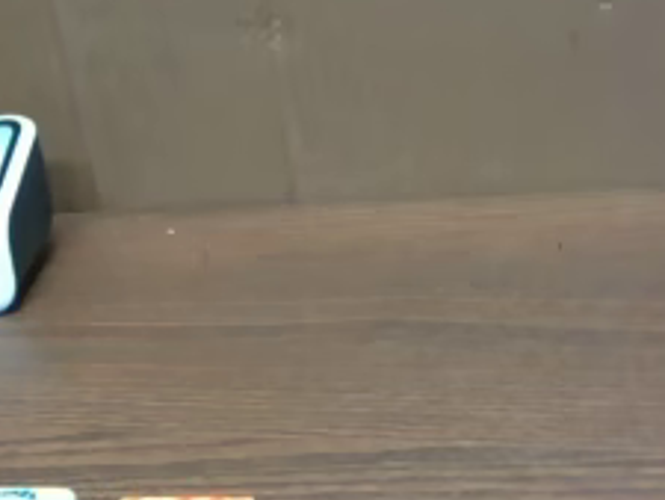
depth reading for the spot at pixel (28, 377): 49 cm
depth reading for the spot at pixel (261, 335): 51 cm
depth reading for the spot at pixel (187, 291): 56 cm
depth reading for the spot at pixel (223, 48): 62 cm
depth reading for the spot at pixel (642, 199): 61 cm
depth reading for the spot at pixel (542, 48): 59 cm
true distance the spot at pixel (261, 335) to the spot at pixel (16, 371): 13 cm
